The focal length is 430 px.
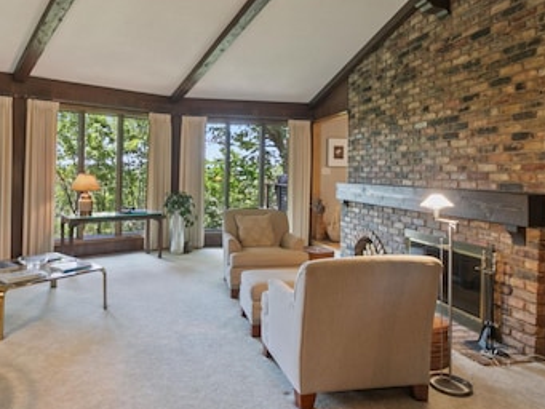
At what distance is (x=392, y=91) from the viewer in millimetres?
5189

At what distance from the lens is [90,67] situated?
549 centimetres

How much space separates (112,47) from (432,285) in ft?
14.9

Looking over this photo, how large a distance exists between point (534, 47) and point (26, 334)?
14.2 ft

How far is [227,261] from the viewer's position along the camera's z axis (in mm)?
4546

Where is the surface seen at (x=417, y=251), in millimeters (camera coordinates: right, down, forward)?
(1439, 476, 4650)

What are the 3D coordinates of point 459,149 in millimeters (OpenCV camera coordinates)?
(1615, -492, 4074)

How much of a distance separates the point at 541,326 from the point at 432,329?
1.13 m

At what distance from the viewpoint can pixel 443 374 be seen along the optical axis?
2960 mm

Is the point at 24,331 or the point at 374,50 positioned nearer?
the point at 24,331

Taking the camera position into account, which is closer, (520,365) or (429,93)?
(520,365)

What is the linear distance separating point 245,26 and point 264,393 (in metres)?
4.10

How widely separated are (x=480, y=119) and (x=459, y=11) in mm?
1063

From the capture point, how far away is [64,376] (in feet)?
8.40

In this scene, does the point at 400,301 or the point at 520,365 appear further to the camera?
the point at 520,365

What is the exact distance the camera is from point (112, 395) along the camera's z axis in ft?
7.87

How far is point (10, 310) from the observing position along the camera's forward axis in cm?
364

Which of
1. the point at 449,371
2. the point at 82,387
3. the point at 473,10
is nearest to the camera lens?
the point at 82,387

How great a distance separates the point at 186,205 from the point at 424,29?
393cm

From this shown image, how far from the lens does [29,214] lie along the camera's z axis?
5392mm

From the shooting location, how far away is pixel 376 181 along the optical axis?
17.8 ft

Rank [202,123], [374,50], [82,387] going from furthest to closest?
[202,123] → [374,50] → [82,387]

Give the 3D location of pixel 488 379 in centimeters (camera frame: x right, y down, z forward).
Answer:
(134, 111, 297)
